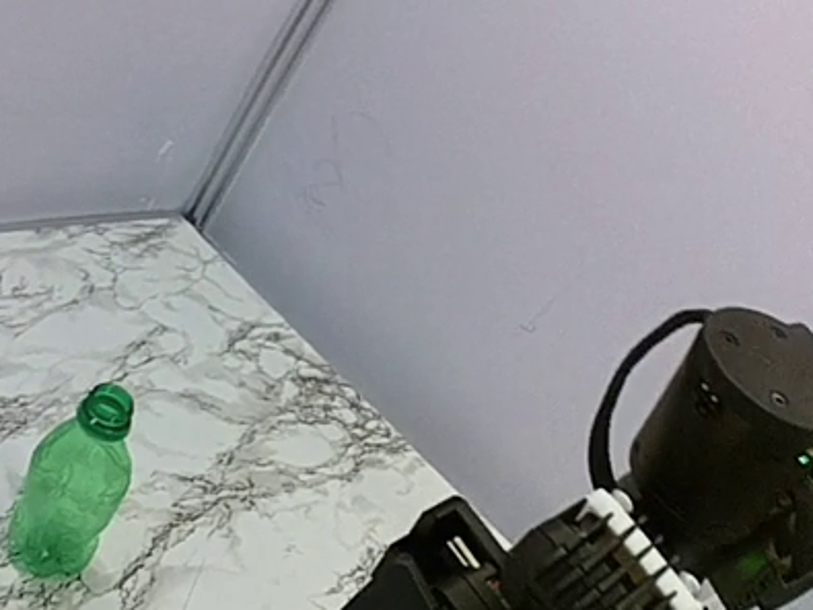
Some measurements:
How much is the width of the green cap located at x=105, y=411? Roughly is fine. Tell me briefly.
The span of the green cap located at x=105, y=411 from edge to edge is 3 cm.
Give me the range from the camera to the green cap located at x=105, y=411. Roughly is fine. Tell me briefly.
The z-distance from the camera to the green cap located at x=105, y=411 is 36 cm.
